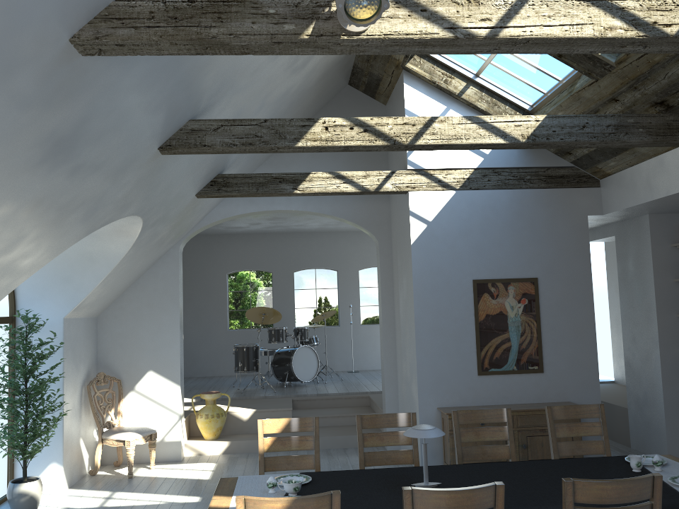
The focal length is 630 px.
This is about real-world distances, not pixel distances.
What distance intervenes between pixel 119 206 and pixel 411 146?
247cm

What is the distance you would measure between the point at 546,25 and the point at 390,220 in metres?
5.22

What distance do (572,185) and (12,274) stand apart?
575 centimetres

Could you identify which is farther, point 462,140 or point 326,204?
point 326,204

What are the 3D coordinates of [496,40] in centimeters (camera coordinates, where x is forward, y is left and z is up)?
(307, -77, 105)

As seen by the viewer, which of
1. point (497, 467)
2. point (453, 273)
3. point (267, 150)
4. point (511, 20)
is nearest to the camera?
point (511, 20)

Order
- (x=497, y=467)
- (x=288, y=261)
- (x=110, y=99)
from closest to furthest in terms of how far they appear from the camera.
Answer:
(x=110, y=99)
(x=497, y=467)
(x=288, y=261)

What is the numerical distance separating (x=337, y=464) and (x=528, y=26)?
5.64 meters

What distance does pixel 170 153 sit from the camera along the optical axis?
4999mm

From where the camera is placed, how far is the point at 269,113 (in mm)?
6496

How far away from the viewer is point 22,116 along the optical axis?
308 cm

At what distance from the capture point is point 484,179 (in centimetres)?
708

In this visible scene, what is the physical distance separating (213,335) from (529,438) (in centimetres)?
792

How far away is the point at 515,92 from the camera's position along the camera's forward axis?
695 cm

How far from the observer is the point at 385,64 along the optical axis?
723 centimetres

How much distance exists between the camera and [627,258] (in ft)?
25.2

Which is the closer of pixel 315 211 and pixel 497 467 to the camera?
pixel 497 467

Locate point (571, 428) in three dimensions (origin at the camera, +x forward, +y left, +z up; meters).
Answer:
(4.92, -1.80, -1.36)

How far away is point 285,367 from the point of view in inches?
422

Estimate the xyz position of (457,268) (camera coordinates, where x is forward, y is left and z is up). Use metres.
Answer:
(6.96, -1.30, -0.15)

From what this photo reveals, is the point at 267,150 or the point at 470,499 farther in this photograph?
the point at 267,150

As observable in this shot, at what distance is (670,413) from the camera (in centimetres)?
701

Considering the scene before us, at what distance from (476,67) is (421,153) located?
109 centimetres
